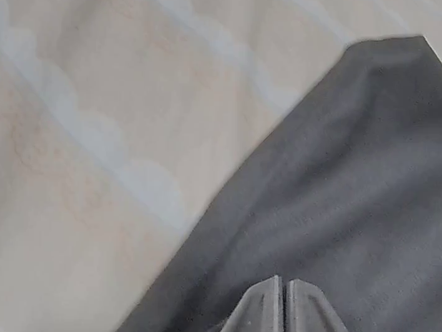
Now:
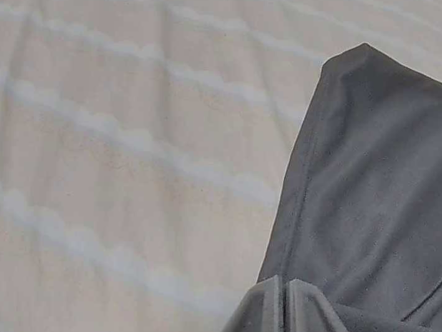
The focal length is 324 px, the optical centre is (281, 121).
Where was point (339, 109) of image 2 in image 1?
[348, 116]
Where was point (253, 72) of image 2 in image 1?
[242, 16]
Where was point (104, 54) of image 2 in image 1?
out of view
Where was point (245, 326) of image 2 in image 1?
on the gripper
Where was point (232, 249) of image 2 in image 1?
[68, 286]
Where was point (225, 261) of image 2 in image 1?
[47, 301]
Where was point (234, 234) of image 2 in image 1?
[83, 262]
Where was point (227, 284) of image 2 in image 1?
out of view
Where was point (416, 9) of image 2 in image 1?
out of view
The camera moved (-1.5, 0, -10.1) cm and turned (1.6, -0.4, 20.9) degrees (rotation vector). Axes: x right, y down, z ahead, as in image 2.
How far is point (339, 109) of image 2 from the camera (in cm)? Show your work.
Match in image 1: (348, 116)
Lens distortion: small
Without the rotation = (348, 116) rotated by (-1.6, 0.4, -20.9) degrees = (346, 101)
Parallax in y = 101 - 109 = -8 px, too small to triangulate
Depth by eye ≈ 25.4 cm
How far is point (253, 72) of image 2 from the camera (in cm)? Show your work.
Match in image 1: (242, 16)
Lens distortion: small
Without the rotation = (242, 16) rotated by (-1.6, 0.4, -20.9) degrees = (212, 46)
Parallax in x = 212 - 253 = -41 px
Pixels from centre = 212 - 281 = -69 px
Depth = (focal length · move right - pixels from centre · move ahead) / parallax = (324 · (-1.5) - (-69) · (-10.1)) / (-41) = (-486 - 696.9) / (-41) = -1182.9 / (-41) = 28.9 cm
